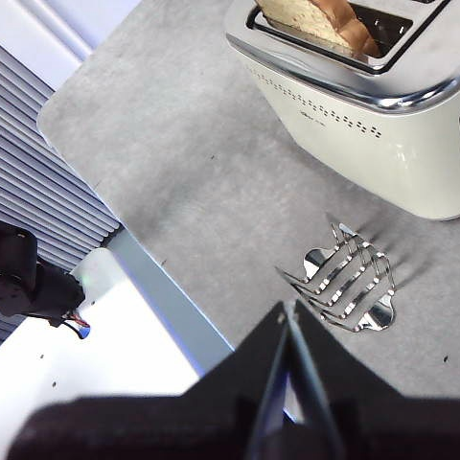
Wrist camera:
How far apart are the fingertips and the toaster?
a. 0.066 meters
b. 0.207 meters
c. 0.142 meters
d. 0.097 meters
-> b. 0.207 meters
the move, not forward, that aims the claw at the bread?
a. 0.029 meters to the left, 0.099 meters down
b. 0.029 meters to the left, 0.099 meters up
c. 0.029 meters to the right, 0.099 meters up
d. 0.029 meters to the right, 0.099 meters down
-> c. 0.029 meters to the right, 0.099 meters up
how much further forward from the gripper tips to the bread
a. 0.238 meters
b. 0.115 meters
c. 0.489 meters
-> a. 0.238 meters
